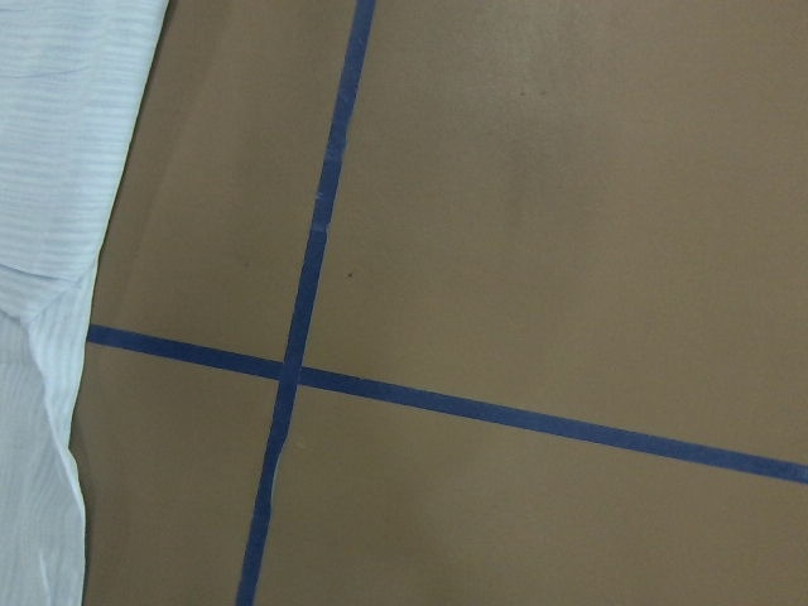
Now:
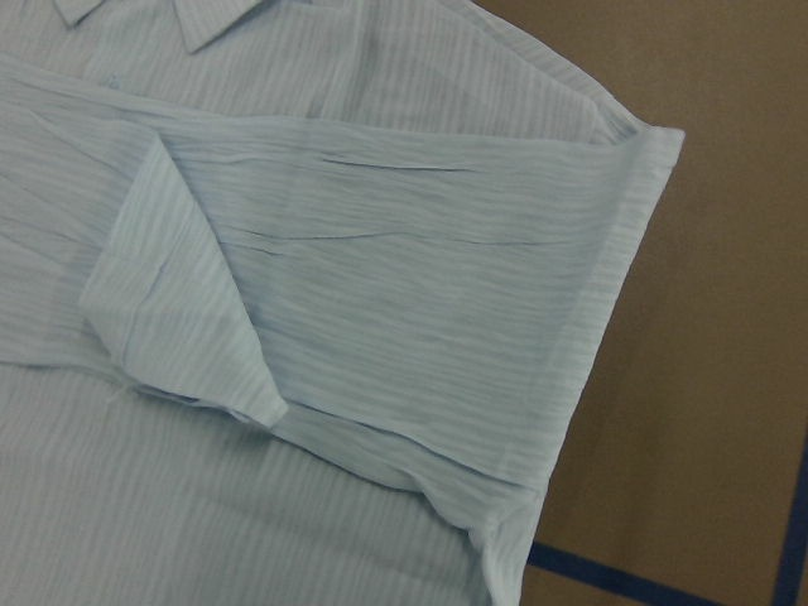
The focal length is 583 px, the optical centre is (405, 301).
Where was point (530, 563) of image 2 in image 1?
[87, 341]
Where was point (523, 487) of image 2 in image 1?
[57, 279]
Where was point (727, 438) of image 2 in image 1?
[241, 224]
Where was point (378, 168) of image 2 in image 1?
out of view
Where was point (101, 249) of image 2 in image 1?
out of view
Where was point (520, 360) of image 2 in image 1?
[53, 176]
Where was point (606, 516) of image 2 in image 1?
[145, 298]
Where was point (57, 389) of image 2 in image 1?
out of view
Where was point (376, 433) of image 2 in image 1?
out of view
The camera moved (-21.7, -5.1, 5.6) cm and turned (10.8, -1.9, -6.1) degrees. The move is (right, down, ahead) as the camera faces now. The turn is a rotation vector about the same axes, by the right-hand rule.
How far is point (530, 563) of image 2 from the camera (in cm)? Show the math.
Match in image 1: (87, 341)
Lens distortion: small
Without the rotation = (87, 341) rotated by (-10.8, 1.9, 6.1) degrees = (96, 418)
Disparity in x = 96 - 530 = -434 px
Pixels from centre = 96 - 405 = -309 px
Depth = (focal length * move right - pixels from centre * move ahead) / disparity = (583 * (-21.7) - (-309) * 5.6) / (-434) = (-12651.1 - (-1730.4)) / (-434) = -10920.7 / (-434) = 25.2 cm
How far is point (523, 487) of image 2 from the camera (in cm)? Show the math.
Match in image 1: (57, 279)
Lens distortion: small
Without the rotation = (57, 279) rotated by (-10.8, 1.9, 6.1) degrees = (80, 353)
Disparity in x = 80 - 523 = -443 px
Pixels from centre = 80 - 405 = -325 px
Depth = (focal length * move right - pixels from centre * move ahead) / disparity = (583 * (-21.7) - (-325) * 5.6) / (-443) = (-12651.1 - (-1820)) / (-443) = -10831.1 / (-443) = 24.4 cm
